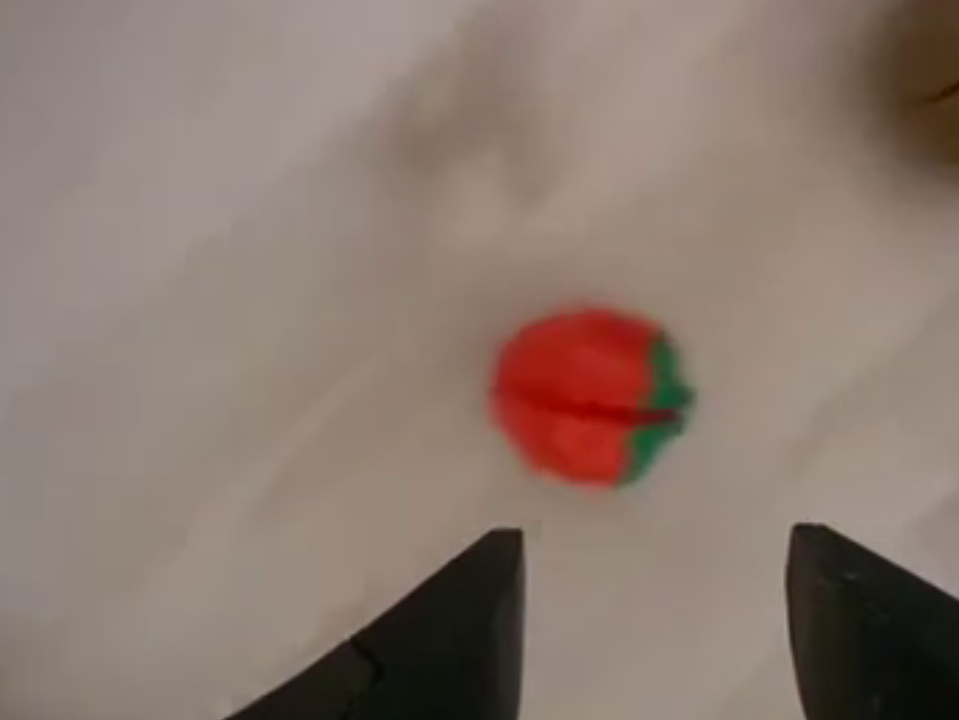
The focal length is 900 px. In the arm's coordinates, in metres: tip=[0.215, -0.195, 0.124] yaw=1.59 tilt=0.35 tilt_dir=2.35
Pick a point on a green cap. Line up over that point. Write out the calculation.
Green cap: at (665, 382)
Where the gripper would land: (465, 430)
Gap right in the picture ≈ 0.037 m
Gap up in the picture ≈ 0.015 m
Picture right, in the arm's axes = (cos(yaw), sin(yaw)) = (cos(1.59), sin(1.59)) = (-0.019, 1.000)
Picture up, in the arm's axes = (-sin(yaw), cos(yaw)) = (-1.000, -0.019)
Move = gap right × picture right + gap up × picture up = 0.037 × (-0.019, 1.000) + 0.015 × (-1.000, -0.019) = (-0.016, 0.037) m
Goal = tip + move = (0.215, -0.195) + (-0.016, 0.037) = (0.199, -0.158) m
Length of the move = √((-0.016)² + 0.037²) = 0.040 m
Lined up before moving (within 0.02 m)? 0.040 ≥ 0.02, so no
